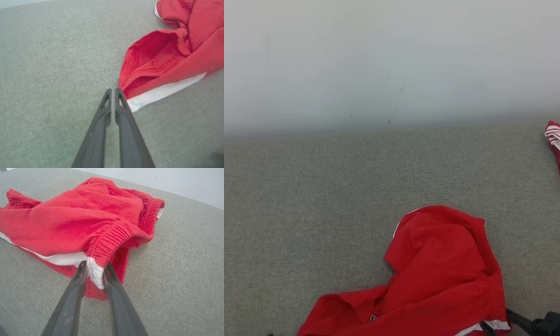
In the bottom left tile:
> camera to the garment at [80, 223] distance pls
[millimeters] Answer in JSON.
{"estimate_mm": 115}
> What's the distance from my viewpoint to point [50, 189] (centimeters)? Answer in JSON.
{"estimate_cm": 27.0}
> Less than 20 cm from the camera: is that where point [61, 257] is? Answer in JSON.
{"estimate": true}
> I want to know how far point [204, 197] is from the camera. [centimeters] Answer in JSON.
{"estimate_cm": 49.5}
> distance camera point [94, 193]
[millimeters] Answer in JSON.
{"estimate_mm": 149}
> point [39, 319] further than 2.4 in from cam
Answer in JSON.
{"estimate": true}
